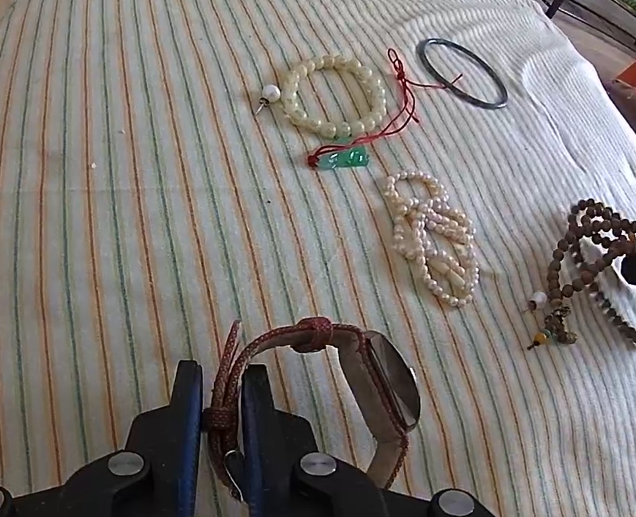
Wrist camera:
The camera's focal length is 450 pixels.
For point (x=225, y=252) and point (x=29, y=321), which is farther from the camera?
point (x=225, y=252)

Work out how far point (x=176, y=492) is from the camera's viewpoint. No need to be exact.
about 7 cm

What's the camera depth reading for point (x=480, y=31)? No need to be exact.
about 33 cm

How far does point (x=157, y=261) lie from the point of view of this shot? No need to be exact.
about 15 cm

